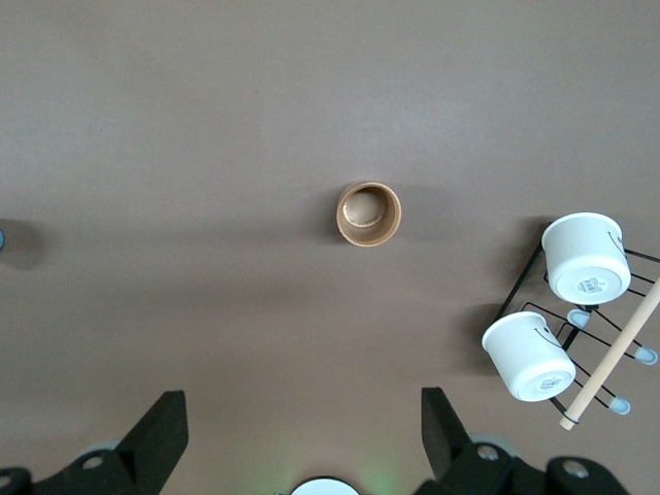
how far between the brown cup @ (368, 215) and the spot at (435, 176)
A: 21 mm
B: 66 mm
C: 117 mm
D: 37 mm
C

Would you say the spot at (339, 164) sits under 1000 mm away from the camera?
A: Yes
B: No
A

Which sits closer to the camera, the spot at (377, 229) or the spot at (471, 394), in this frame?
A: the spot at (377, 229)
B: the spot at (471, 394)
A

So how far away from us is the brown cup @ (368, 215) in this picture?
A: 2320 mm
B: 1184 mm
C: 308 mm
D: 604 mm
D

